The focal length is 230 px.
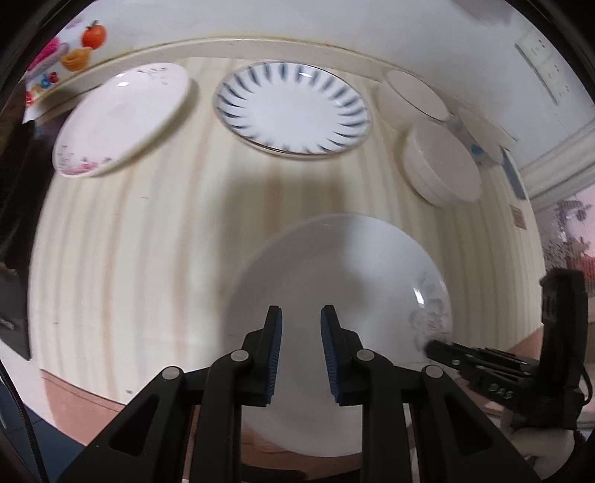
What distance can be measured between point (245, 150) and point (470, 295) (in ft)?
1.026

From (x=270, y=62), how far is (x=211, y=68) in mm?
96

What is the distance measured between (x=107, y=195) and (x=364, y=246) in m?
0.256

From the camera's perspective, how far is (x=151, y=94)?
212 millimetres

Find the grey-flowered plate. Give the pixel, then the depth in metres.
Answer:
(335, 297), 0.172 metres

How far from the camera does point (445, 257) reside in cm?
22.8

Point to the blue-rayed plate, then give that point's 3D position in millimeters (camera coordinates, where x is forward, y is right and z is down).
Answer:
(294,108), at (242, -6, -177)

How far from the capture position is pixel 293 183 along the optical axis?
211mm

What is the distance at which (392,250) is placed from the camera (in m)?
0.171

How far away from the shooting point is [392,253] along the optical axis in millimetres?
171

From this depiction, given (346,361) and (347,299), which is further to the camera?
(347,299)

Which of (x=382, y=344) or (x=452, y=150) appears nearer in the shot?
(x=382, y=344)

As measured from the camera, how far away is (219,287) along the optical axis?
0.567 ft

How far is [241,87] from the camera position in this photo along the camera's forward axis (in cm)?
22.6

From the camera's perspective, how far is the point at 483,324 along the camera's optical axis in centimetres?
21.7

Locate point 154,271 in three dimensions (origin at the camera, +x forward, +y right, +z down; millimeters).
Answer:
(164, -123, 17)

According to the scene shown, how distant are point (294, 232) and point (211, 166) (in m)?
0.120

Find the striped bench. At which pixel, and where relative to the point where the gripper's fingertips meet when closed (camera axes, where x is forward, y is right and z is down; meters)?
[149, 242], offset (0.039, -0.132, -0.043)

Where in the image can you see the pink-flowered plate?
(119, 119)

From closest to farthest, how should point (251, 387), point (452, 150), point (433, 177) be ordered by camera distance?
point (251, 387) → point (433, 177) → point (452, 150)

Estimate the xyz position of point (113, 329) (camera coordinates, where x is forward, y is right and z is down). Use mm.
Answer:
(141, -163, 69)
